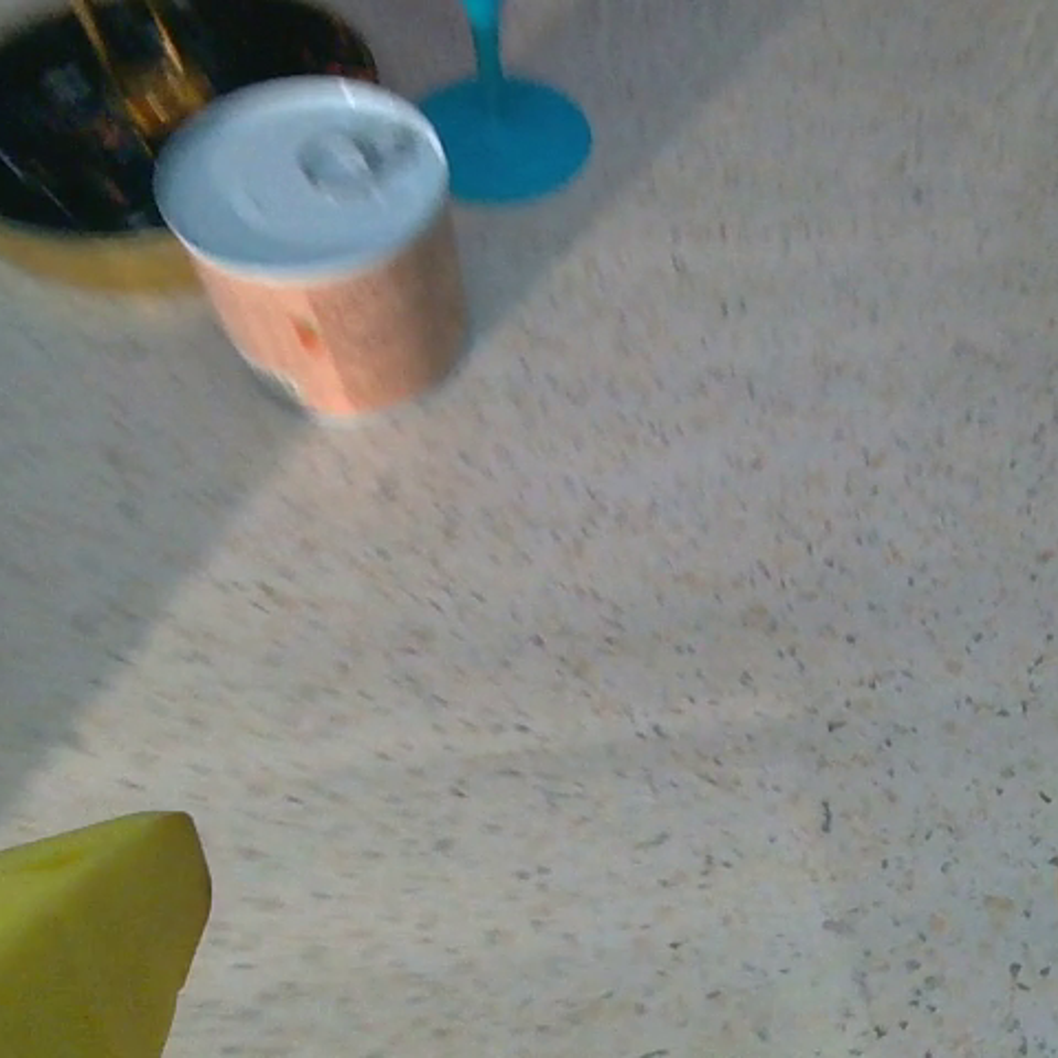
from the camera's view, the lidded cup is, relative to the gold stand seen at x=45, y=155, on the right.
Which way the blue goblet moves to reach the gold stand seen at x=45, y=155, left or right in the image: left.
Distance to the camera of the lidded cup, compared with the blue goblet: closer.
